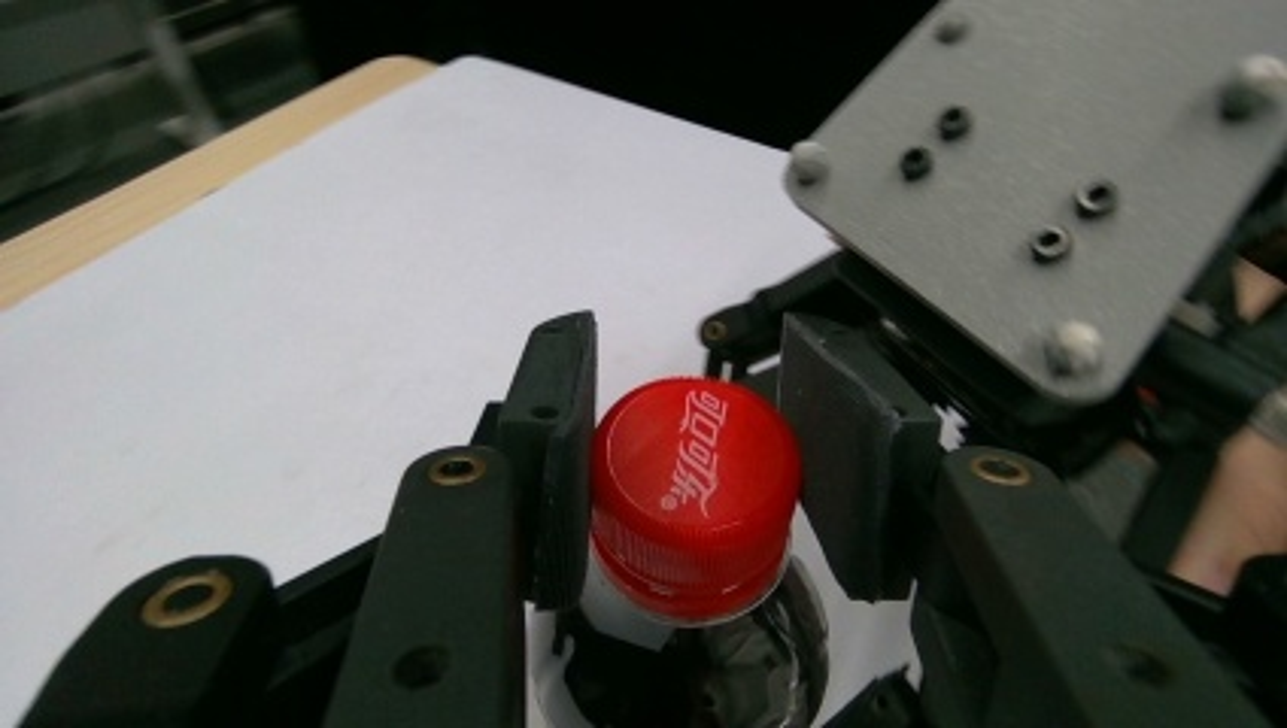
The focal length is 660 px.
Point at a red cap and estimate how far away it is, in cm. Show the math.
Location: (693, 480)
Opposite edges: (696, 377), (696, 626)
Span in pixels = 626 − 377 = 249 px
Physical span ≈ 3.6 cm
Distance = focal length × physical span ÷ span in pixels = 660 × 3.6 ÷ 249 = 9.5 cm
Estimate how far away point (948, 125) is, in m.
0.101
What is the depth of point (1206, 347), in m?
0.116
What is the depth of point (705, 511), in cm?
8.8
